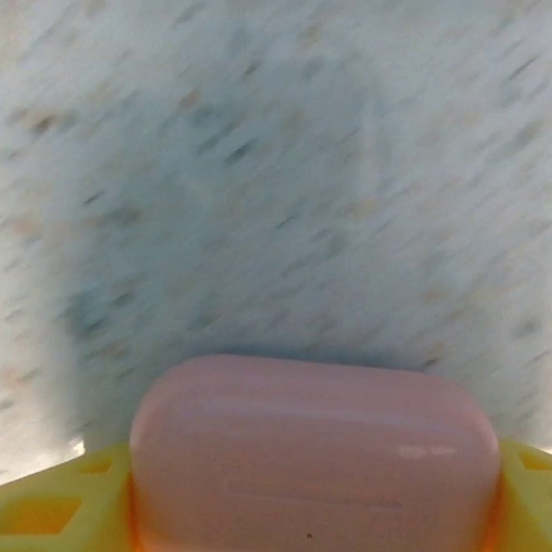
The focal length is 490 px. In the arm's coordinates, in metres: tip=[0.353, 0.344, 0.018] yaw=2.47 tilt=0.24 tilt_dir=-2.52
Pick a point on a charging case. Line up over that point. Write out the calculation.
Charging case: at (315, 468)
Where the gripper would land: (312, 468)
Gap right in the image: about -0.001 m
Gap up in the image: about 0.012 m
Image right, in the arm's axes = (cos(yaw), sin(yaw)) = (cos(2.47), sin(2.47)) = (-0.783, 0.622)
Image up, in the arm's axes = (-sin(yaw), cos(yaw)) = (-0.622, -0.783)
Move = gap right * image right + gap up * image up = -0.001 * (-0.783, 0.622) + 0.012 * (-0.622, -0.783) = (-0.007, -0.010) m
Goal = tip + move = (0.353, 0.344) + (-0.007, -0.010) = (0.346, 0.334) m
Distance to move = sqrt((-0.007)^2 + (-0.010)^2) = 0.012 m
Already lined up (within 0.02 m)? 0.012 < 0.02, so yes
